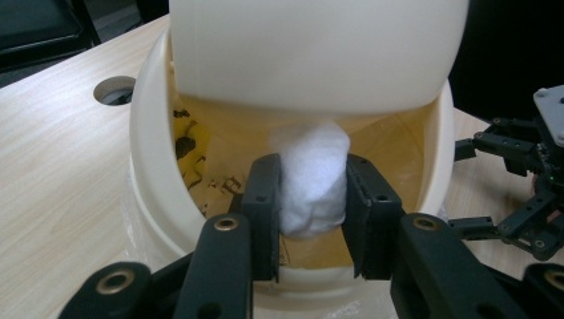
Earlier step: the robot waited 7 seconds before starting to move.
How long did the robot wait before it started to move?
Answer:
The robot waited 7 seconds before it started to move.
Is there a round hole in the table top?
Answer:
Yes, there is a round hole in the table top.
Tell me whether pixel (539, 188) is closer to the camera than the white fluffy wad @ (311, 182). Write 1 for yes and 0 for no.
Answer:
0
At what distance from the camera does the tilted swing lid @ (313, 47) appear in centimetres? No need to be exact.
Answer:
The tilted swing lid @ (313, 47) sits about 8 centimeters away.
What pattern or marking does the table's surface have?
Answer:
Light wood grain
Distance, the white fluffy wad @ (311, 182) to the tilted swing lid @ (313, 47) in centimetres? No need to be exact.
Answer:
It comes to 4 centimeters.
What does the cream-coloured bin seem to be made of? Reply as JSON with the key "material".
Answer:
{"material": "plastic"}
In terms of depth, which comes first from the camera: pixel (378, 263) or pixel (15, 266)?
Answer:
Should be pixel (378, 263).
